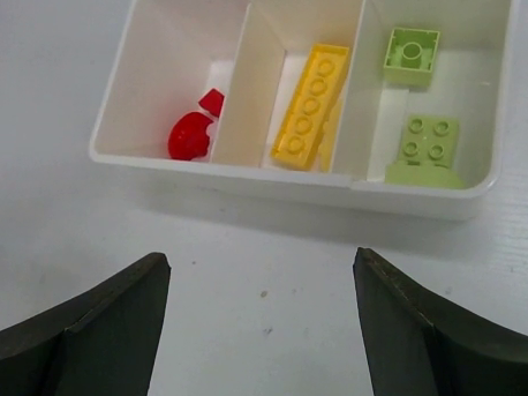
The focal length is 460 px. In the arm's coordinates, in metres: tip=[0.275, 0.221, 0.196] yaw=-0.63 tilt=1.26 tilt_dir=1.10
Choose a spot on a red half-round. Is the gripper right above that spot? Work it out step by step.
Red half-round: at (188, 137)
Going straight down, the gripper lands at: (389, 311)
Offset right in the image ≈ -0.144 m
Offset up in the image ≈ 0.145 m
Image right, in the arm's axes = (cos(yaw), sin(yaw)) = (cos(-0.63), sin(-0.63)) = (0.808, -0.589)
Image up, in the arm's axes = (-sin(yaw), cos(yaw)) = (0.589, 0.808)
Move = offset right · image right + offset up · image up = -0.144 · (0.808, -0.589) + 0.145 · (0.589, 0.808) = (-0.031, 0.202) m
Goal = tip + move = (0.275, 0.221) + (-0.031, 0.202) = (0.244, 0.423) m
Length of the move = √((-0.031)² + 0.202²) = 0.204 m
Lined up (within 0.02 m)? 0.204 ≥ 0.02, so no
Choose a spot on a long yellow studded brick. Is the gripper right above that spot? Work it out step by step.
Long yellow studded brick: at (311, 106)
Going straight down, the gripper lands at: (389, 311)
Offset right in the image ≈ -0.039 m
Offset up in the image ≈ 0.150 m
Image right, in the arm's axes = (cos(yaw), sin(yaw)) = (cos(-0.63), sin(-0.63)) = (0.808, -0.589)
Image up, in the arm's axes = (-sin(yaw), cos(yaw)) = (0.589, 0.808)
Move = offset right · image right + offset up · image up = -0.039 · (0.808, -0.589) + 0.150 · (0.589, 0.808) = (0.057, 0.144) m
Goal = tip + move = (0.275, 0.221) + (0.057, 0.144) = (0.332, 0.365) m
Length of the move = √(0.057² + 0.144²) = 0.155 m
Lined up (within 0.02 m)? 0.155 ≥ 0.02, so no
